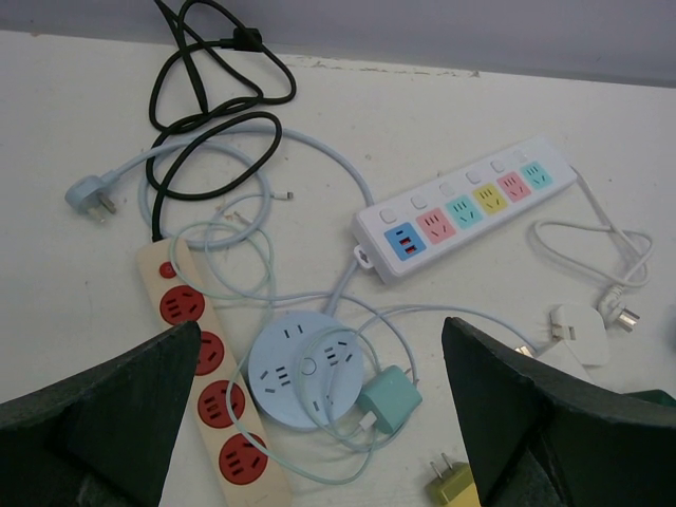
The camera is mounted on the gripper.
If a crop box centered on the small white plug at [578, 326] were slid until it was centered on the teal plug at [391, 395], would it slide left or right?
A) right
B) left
B) left
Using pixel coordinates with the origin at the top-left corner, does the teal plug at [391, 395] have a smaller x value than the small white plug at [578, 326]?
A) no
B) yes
B) yes
